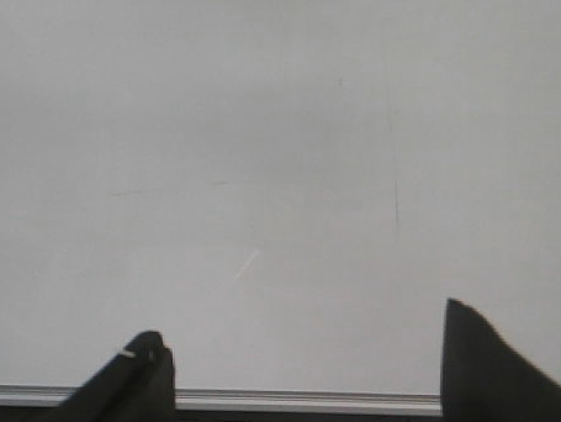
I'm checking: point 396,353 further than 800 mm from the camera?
no

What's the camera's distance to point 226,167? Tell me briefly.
Its depth is about 377 mm.

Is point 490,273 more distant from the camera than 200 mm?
yes

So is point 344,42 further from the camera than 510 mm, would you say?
no

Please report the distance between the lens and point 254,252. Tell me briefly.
Roughly 400 mm from the viewpoint.

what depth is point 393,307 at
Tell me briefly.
Estimated at 410 mm.

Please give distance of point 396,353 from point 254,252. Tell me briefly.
It comes to 125 mm.

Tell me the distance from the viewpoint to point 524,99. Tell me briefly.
349 mm from the camera.

